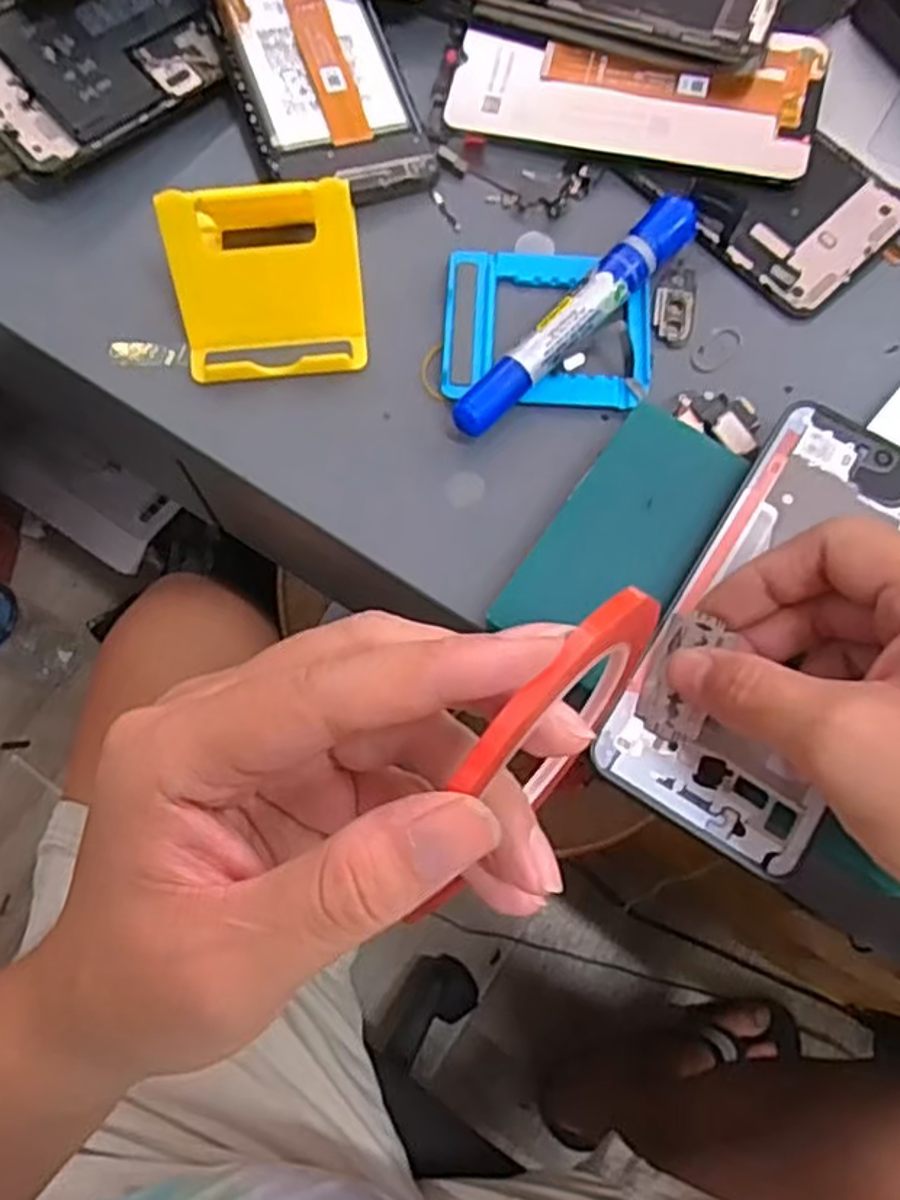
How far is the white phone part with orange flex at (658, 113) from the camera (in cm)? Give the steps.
Edge pixels: (456, 67), (816, 121)
True size across the view ~ 15.9 cm
Size in the image = sqrt((816 - 456)**2 + (121 - 67)**2) = 364 px
Focal length ~ 880 px
Distance = focal length * true size / size in the image = 880 * 15.9 / 364 = 38.4 cm
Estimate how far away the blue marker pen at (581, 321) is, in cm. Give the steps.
Edge pixels: (461, 433), (692, 203)
True size across the view ~ 13.0 cm
Size in the image = sqrt((692 - 461)**2 + (433 - 203)**2) = 326 px
Distance = focal length * true size / size in the image = 880 * 13.0 / 326 = 35.1 cm
